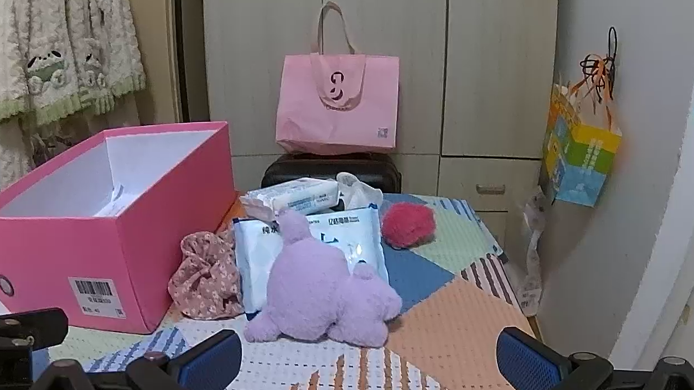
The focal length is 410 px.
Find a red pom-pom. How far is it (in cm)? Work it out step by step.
Pixel: (409, 224)
Edge pixels: (408, 202), (408, 247)
Size in pixels = 247 - 202 = 45 px
Real size ≈ 4.8 cm
Distance from the camera = focal length · real size / size in pixels = 410 · 4.8 / 45 = 43.7 cm
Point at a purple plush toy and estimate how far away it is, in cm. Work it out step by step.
Pixel: (314, 297)
Edge pixels: (269, 275), (398, 313)
Size in pixels = √((398 - 269)² + (313 - 275)²) = 134 px
Real size ≈ 9.9 cm
Distance from the camera = focal length · real size / size in pixels = 410 · 9.9 / 134 = 30.3 cm
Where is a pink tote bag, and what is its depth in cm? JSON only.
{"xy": [338, 102], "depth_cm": 103.3}
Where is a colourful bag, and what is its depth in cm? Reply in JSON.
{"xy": [581, 142], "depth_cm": 77.9}
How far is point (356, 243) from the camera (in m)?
0.346
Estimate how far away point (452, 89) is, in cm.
113.5
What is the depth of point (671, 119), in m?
0.577
